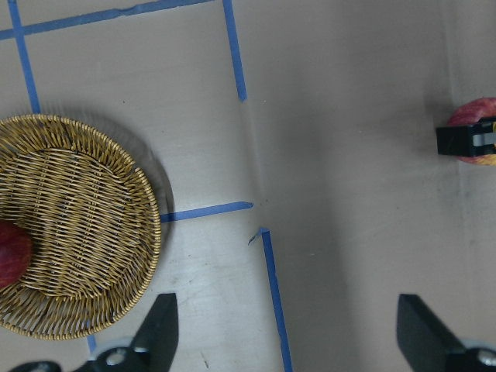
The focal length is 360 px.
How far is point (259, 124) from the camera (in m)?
0.417
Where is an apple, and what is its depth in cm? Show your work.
Pixel: (16, 244)
Opposite edges: (16, 225), (16, 281)
Size in the image = 281 - 225 = 56 px
Real size ~ 6.0 cm
Distance from the camera = focal length * real size / size in the image = 360 * 6.0 / 56 = 38.6 cm
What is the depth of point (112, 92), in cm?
41.2
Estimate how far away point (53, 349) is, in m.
0.094
